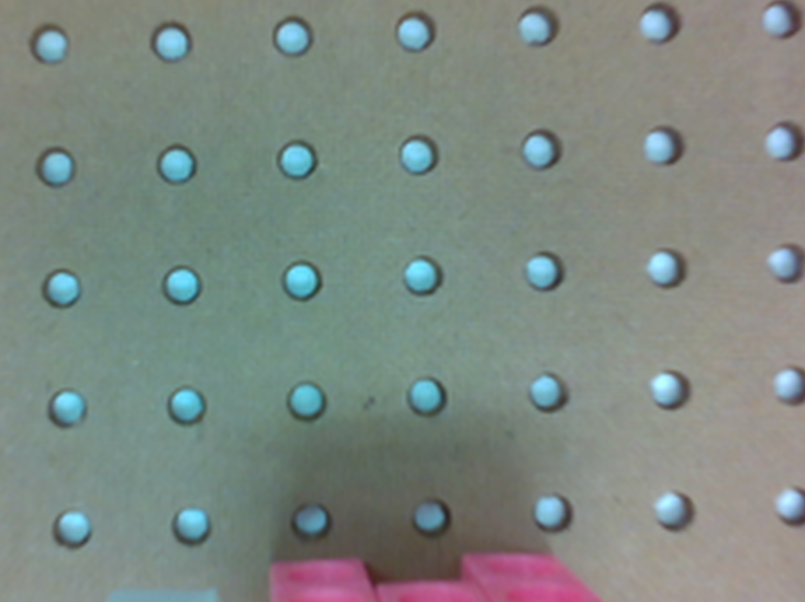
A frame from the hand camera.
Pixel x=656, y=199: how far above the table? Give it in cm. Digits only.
0.0
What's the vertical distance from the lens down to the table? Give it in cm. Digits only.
22.4
